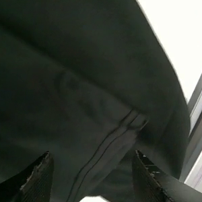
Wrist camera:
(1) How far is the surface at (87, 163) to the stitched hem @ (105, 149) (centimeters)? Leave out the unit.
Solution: 2.0
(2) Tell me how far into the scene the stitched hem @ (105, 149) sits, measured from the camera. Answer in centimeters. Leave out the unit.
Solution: 21.2
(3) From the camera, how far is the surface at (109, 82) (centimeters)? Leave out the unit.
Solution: 19.3
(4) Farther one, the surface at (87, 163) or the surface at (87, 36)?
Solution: surface at (87, 163)
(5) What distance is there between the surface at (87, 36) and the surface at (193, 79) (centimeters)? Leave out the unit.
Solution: 9.5
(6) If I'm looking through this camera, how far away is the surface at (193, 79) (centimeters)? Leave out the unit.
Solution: 21.3
